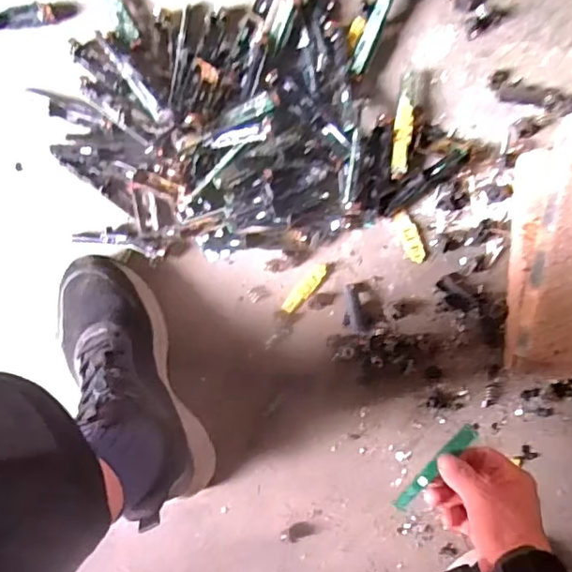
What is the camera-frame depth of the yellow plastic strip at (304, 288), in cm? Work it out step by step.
Edge pixels: (328, 264), (282, 312)
True span parallel to the image plane ≈ 7.0 cm
Span in the image = sqrt((328 - 282)^2 + (312 - 264)^2) = 66 px
Focal length ≈ 560 px
Distance from the camera = focal length * true span / span in the image = 560 * 7.0 / 66 = 59.4 cm
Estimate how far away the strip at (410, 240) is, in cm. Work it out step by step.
Edge pixels: (400, 212), (419, 263)
True span parallel to the image plane ≈ 5.8 cm
Span in the image = sqrt((419 - 400)^2 + (263 - 212)^2) = 54 px
Distance from the camera = focal length * true span / span in the image = 560 * 5.8 / 54 = 60.1 cm
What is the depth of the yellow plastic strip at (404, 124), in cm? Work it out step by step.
Edge pixels: (408, 72), (399, 178)
True span parallel to the image plane ≈ 10.7 cm
Span in the image = sqrt((408 - 399)^2 + (178 - 72)^2) = 106 px
Distance from the camera = focal length * true span / span in the image = 560 * 10.7 / 106 = 56.5 cm
